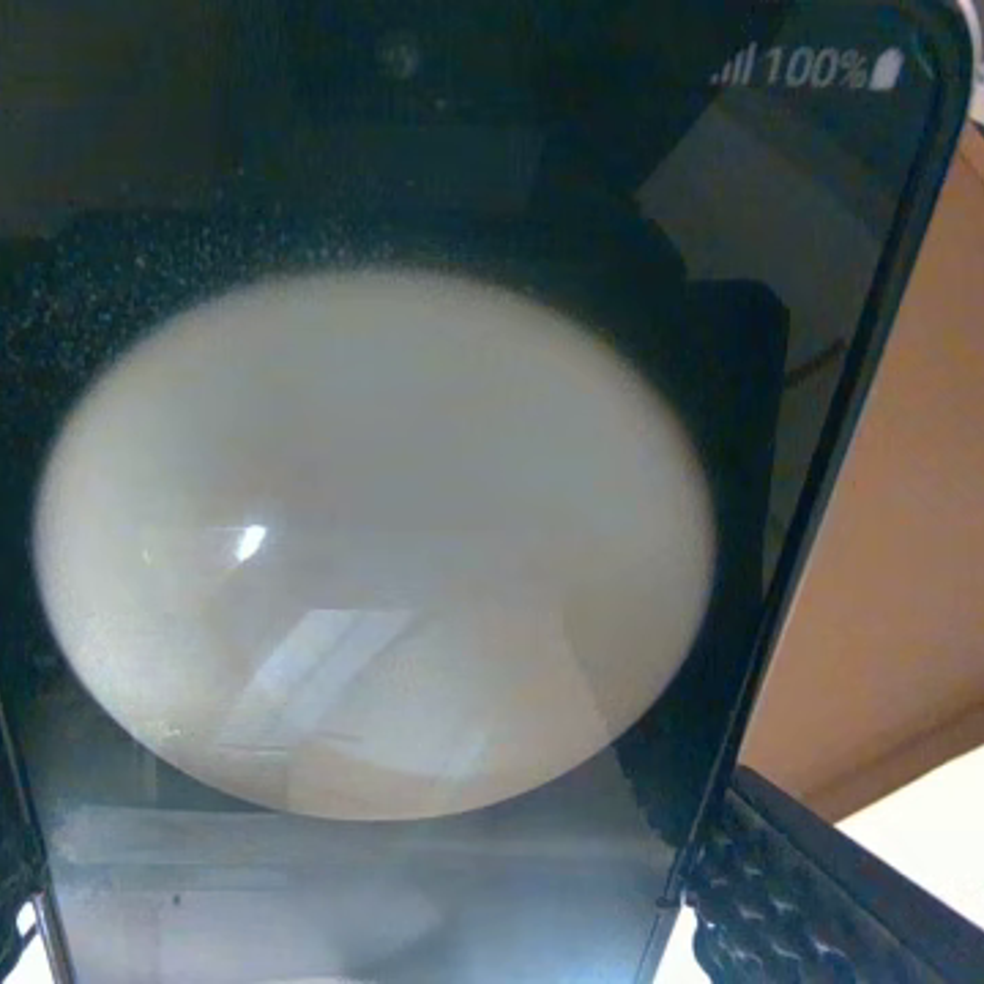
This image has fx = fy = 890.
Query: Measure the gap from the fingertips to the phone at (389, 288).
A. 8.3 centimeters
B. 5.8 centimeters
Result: B.
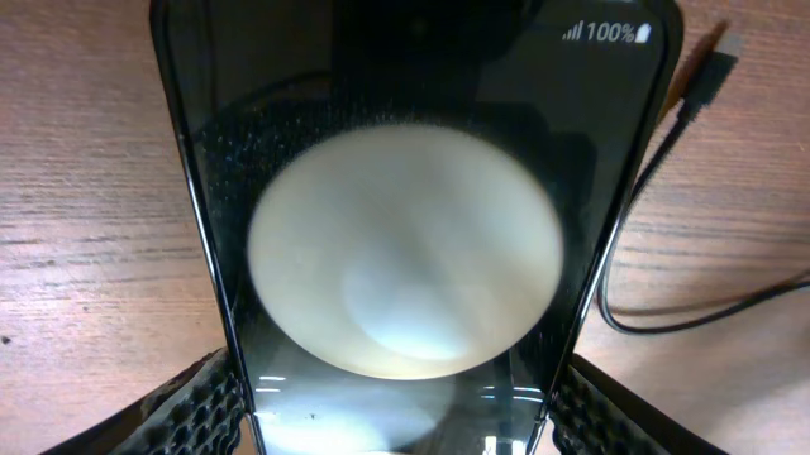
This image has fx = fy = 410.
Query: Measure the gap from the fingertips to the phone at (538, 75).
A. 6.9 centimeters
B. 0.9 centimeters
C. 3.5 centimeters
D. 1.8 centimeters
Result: A.
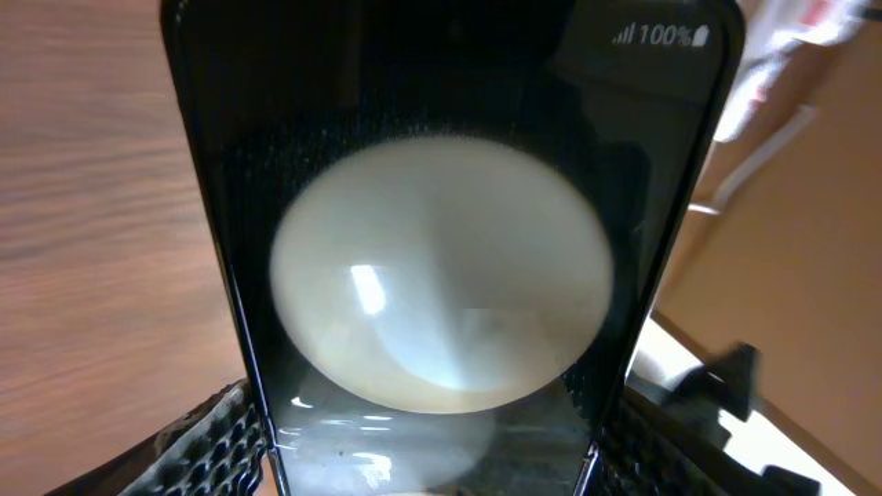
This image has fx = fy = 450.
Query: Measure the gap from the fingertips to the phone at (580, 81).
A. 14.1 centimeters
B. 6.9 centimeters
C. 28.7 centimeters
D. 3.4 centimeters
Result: B.
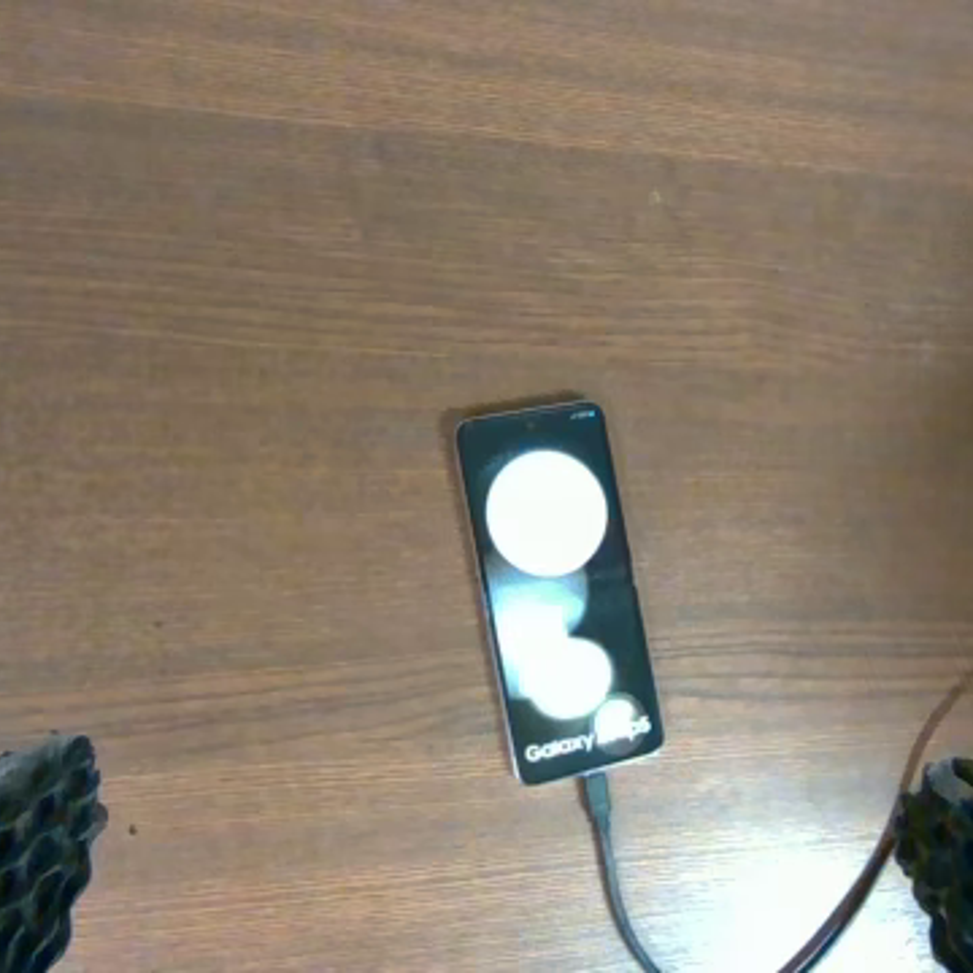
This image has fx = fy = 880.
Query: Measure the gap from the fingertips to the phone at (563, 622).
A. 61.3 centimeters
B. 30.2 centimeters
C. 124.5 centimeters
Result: B.
